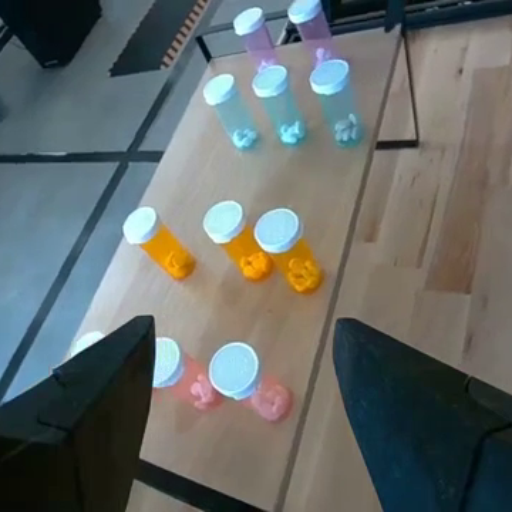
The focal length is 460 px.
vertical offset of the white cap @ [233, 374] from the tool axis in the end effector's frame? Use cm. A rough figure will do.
down by 8
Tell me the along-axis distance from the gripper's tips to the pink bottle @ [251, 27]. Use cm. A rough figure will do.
34
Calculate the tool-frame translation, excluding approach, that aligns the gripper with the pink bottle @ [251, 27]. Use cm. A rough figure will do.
right by 2 and up by 11
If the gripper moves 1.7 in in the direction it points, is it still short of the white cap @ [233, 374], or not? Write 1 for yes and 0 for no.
1
